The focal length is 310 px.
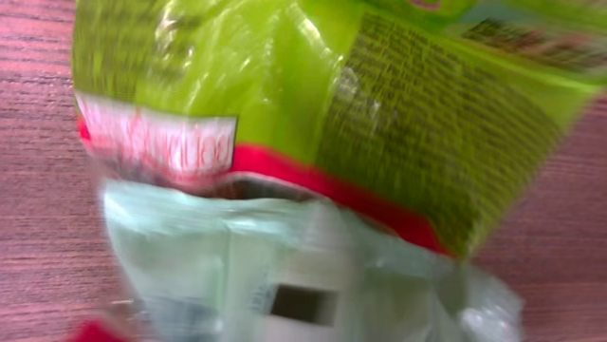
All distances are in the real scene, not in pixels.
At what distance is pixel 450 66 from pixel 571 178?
0.08m

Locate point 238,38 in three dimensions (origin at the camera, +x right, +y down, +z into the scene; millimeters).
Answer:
(-21, -43, 98)

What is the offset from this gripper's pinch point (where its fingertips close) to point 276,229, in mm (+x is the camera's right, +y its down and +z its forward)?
(-8, -15, 8)

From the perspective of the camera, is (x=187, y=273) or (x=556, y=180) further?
(x=556, y=180)

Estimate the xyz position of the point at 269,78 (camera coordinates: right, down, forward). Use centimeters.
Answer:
(-1.2, -3.1, 10.3)

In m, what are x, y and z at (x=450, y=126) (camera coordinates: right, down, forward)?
(0.057, -0.018, 0.119)

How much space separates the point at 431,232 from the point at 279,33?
0.319 ft

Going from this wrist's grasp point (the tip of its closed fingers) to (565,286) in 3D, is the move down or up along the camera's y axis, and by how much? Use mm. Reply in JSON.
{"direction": "down", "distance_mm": 24}

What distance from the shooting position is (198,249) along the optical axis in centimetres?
10.0

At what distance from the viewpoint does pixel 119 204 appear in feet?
0.33

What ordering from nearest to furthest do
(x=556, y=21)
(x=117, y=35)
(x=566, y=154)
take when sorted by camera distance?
(x=117, y=35) < (x=556, y=21) < (x=566, y=154)

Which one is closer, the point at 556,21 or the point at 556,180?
the point at 556,21

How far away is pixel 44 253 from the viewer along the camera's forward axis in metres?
0.10

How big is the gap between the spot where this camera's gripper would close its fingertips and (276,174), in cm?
3.7

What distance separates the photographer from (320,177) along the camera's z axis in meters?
0.11

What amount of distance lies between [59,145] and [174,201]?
40 millimetres

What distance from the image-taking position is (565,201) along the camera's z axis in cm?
14.2

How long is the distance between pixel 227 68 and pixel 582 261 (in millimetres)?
190

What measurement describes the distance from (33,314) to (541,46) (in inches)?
8.26

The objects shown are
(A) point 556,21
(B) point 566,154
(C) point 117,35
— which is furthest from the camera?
(B) point 566,154

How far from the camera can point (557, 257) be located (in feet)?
0.49

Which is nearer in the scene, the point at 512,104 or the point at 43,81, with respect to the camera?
the point at 43,81

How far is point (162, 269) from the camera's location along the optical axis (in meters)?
0.10

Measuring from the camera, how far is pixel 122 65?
94mm

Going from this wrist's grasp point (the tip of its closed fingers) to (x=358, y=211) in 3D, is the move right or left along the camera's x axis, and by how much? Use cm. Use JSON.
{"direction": "right", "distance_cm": 2.2}

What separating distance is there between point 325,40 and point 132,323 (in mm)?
123

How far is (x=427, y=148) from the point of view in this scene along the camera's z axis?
119 millimetres
